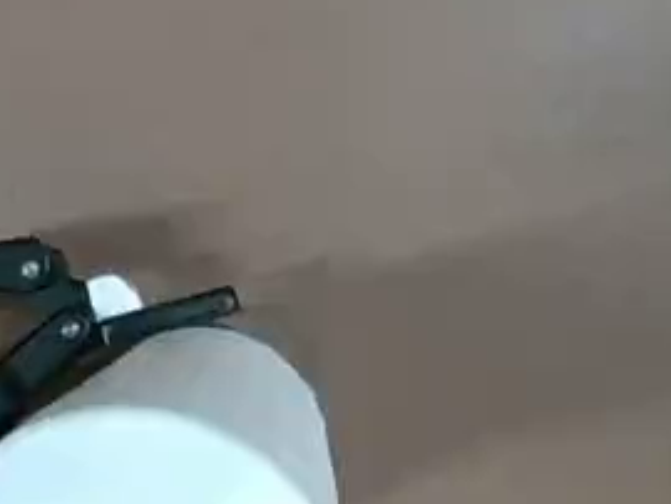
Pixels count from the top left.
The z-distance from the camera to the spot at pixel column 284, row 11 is 30.3 centimetres.
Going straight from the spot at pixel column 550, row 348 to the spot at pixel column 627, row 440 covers 3.8 centimetres.
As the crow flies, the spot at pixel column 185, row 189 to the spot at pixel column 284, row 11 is 6.5 centimetres.
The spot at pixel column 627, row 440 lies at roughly 31.9 centimetres from the camera.
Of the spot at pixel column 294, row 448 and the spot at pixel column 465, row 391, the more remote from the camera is the spot at pixel column 465, row 391.
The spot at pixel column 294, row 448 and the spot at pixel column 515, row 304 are 19.2 centimetres apart.
